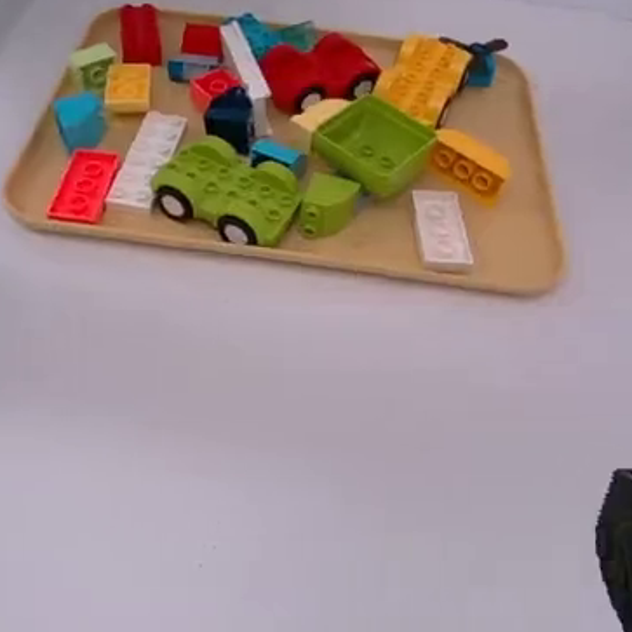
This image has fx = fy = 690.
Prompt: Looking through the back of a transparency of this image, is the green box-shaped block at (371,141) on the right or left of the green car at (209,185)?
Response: left

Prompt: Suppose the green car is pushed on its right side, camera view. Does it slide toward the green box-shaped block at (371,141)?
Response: no

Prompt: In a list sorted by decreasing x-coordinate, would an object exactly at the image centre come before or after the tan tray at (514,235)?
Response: after

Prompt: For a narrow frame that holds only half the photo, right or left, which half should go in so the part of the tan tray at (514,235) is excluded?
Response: left

